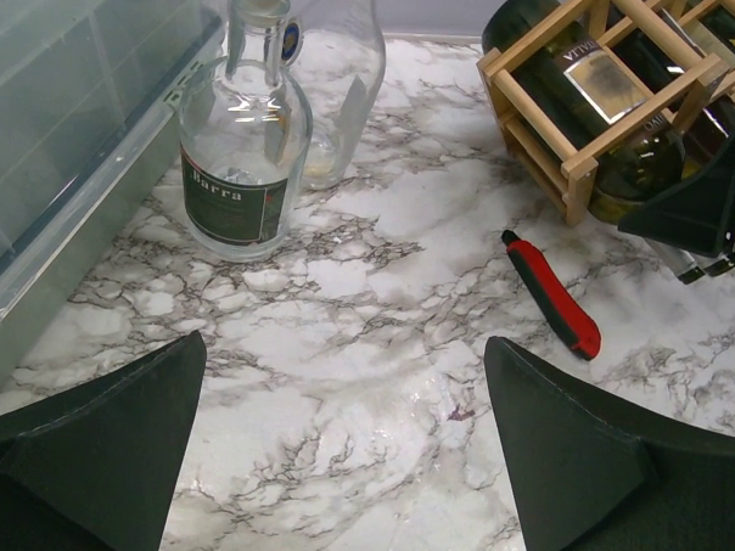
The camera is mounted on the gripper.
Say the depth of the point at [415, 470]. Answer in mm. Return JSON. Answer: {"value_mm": 383}
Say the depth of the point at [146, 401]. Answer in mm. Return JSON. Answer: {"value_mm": 108}
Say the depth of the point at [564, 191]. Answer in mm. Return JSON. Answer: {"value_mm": 469}
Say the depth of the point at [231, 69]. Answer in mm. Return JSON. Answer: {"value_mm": 293}
